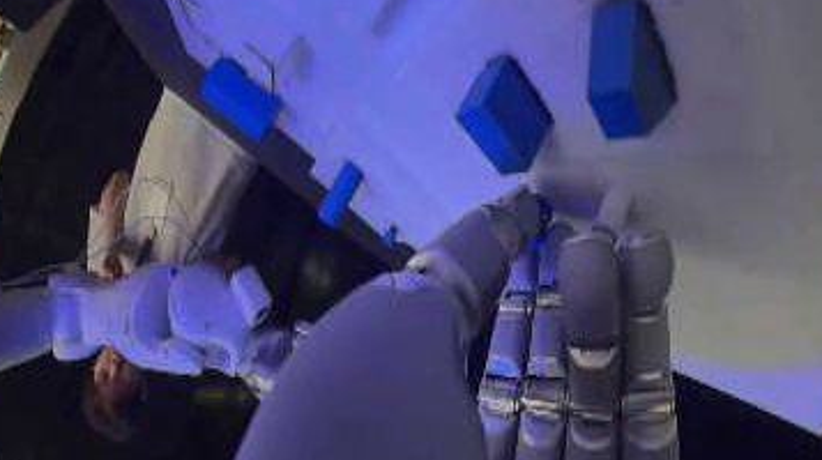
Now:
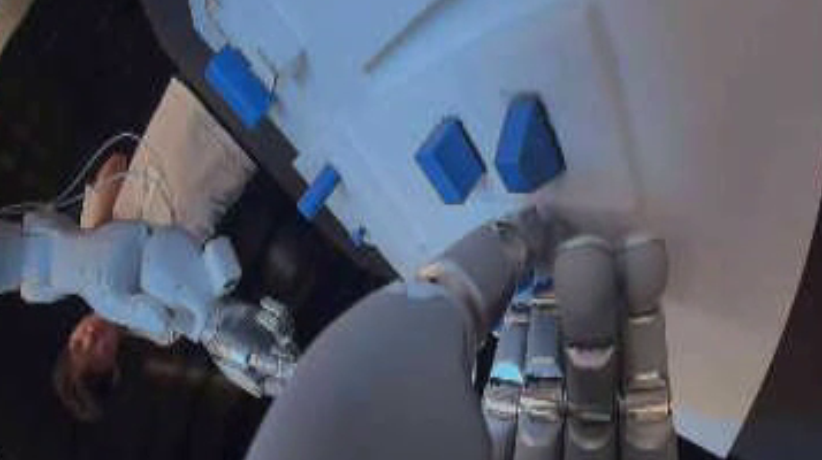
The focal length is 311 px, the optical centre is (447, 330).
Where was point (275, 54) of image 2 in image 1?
[268, 45]
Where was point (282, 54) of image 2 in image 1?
[275, 43]
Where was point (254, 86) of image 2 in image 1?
[254, 93]
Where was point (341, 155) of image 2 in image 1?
[361, 146]
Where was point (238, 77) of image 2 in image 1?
[236, 89]
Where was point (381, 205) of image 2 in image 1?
[413, 197]
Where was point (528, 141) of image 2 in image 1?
[638, 57]
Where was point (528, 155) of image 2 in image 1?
[639, 77]
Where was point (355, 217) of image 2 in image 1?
[385, 215]
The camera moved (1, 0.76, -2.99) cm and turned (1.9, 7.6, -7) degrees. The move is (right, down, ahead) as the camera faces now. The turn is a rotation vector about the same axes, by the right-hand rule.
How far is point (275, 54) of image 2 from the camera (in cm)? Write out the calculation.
Match in image 1: (268, 45)
Lens distortion: too large to triangulate
Depth by eye ~ 12.5 cm
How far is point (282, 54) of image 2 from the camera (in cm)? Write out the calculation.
Match in image 1: (275, 43)
Lens distortion: too large to triangulate
Depth by eye ~ 12.7 cm
